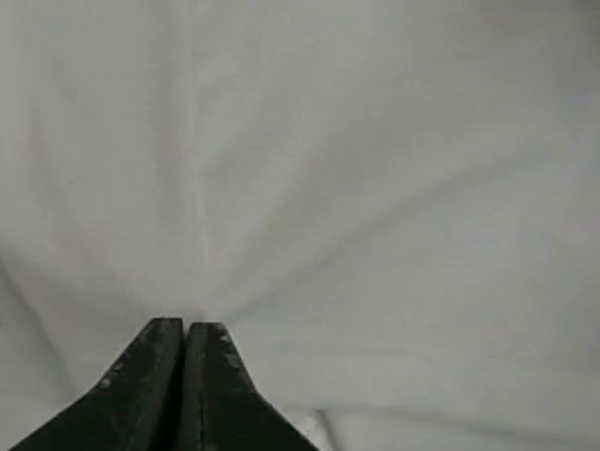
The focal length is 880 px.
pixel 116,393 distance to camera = 10.7 cm.
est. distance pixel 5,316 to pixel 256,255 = 6.0 cm.
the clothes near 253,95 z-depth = 21.3 cm.
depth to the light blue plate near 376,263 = No light blue plate in this image.
